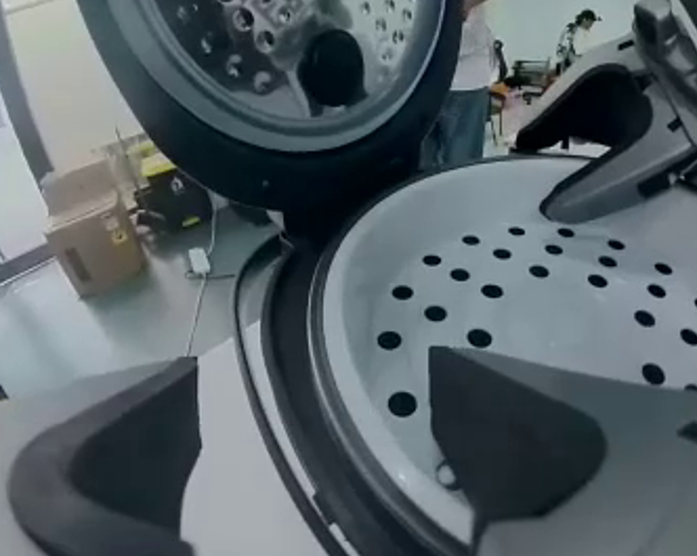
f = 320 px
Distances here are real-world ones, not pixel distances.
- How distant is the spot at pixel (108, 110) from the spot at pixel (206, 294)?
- approximately 1.72 m
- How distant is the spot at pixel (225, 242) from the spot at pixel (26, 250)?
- approximately 1.76 m
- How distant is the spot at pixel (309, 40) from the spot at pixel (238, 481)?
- approximately 0.34 m
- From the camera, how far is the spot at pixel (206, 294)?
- approximately 1.57 m
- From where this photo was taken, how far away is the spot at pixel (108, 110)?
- approximately 1.77 m
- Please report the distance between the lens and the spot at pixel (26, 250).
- approximately 1.82 m
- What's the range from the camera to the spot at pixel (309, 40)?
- approximately 0.14 m
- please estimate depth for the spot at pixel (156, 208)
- approximately 1.93 m
